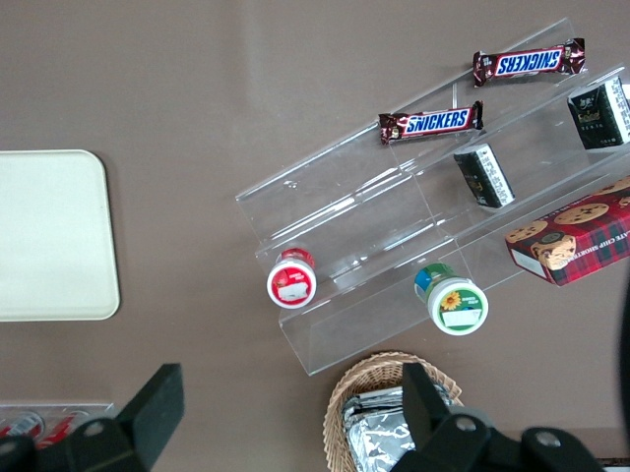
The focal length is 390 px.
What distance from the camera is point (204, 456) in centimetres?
64.8

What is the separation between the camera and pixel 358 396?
1.904 feet

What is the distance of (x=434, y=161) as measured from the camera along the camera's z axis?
54.8 centimetres

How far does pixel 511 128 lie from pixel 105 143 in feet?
1.901

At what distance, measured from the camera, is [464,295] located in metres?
0.354

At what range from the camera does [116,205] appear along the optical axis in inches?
22.82

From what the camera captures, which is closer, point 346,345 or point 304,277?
point 304,277

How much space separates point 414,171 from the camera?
0.563 meters

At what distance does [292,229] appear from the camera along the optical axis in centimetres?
58.2

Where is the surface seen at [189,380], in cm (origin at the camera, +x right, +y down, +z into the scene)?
(-20.9, 23.5, 62.5)

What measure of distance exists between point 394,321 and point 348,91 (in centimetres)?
32.4

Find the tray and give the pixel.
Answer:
[49,236]

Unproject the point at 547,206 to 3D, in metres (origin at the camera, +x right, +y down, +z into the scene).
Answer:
(0.322, -0.039, 0.559)

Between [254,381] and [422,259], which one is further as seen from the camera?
[254,381]

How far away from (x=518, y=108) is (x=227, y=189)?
1.406ft

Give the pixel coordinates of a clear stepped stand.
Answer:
[424, 215]

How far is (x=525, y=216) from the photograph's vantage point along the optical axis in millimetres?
544

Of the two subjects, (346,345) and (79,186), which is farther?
(79,186)

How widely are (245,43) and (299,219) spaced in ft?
0.838
